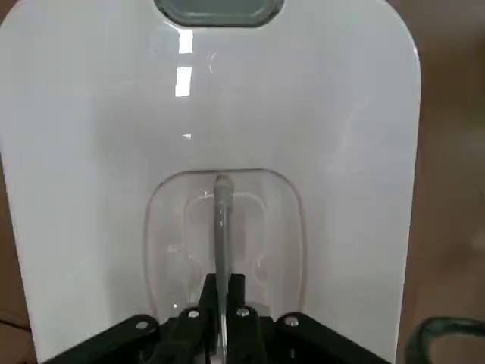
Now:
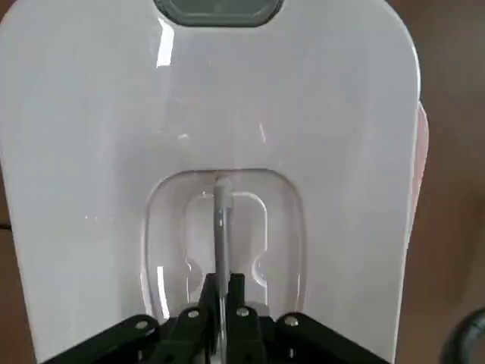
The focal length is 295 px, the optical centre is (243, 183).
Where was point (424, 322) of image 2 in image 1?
out of view
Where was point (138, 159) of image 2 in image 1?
out of view
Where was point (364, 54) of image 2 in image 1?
hidden
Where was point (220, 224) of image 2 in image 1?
moved
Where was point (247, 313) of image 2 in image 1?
on the gripper
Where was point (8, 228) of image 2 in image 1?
hidden
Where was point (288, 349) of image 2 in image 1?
on the gripper
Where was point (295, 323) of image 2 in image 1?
on the gripper
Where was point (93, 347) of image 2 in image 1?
on the gripper
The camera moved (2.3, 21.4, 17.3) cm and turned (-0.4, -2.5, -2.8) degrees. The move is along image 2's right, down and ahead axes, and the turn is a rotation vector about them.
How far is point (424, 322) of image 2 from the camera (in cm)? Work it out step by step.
Match in image 1: out of view, so can't triangulate
Depth ≈ 45.1 cm
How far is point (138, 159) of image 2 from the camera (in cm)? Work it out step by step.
Match in image 1: out of view, so can't triangulate
Depth ≈ 15.2 cm
